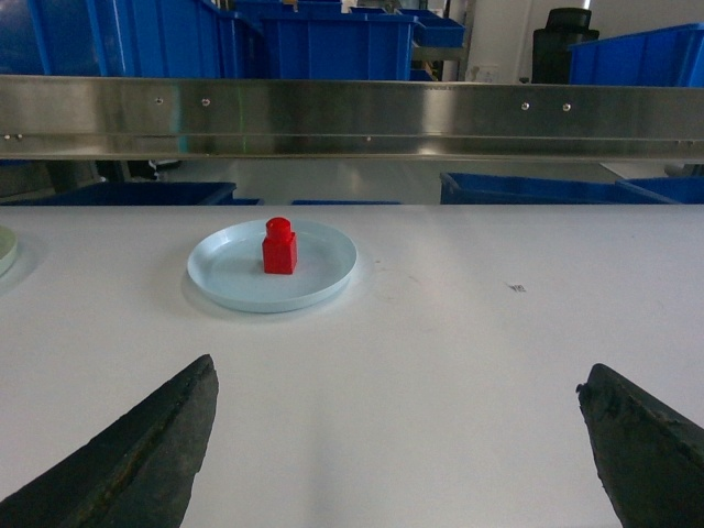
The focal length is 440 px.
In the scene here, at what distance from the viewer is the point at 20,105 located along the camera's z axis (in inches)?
21.01

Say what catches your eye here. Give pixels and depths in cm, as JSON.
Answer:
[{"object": "red block", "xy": [281, 245], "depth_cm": 45.7}]

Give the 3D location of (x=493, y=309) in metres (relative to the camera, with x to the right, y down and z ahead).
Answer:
(0.133, 0.037, 0.437)

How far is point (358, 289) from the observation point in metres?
0.460

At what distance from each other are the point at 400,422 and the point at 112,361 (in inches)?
9.50

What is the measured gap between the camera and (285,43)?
3.132ft

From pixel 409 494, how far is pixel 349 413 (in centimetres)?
7.5

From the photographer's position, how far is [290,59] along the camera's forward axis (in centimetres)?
97.2

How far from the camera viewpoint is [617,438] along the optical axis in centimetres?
8.6

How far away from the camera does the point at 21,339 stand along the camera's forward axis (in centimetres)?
38.5

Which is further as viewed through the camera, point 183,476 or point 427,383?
point 427,383

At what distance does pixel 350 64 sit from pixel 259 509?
0.934 m

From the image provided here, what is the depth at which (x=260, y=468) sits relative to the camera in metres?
0.286

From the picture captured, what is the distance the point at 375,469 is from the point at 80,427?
210mm

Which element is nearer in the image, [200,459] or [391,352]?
[200,459]

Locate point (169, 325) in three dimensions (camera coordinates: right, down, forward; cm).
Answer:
(-17.4, 4.8, 40.3)

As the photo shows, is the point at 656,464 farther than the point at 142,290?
No

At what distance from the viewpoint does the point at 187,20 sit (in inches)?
27.83
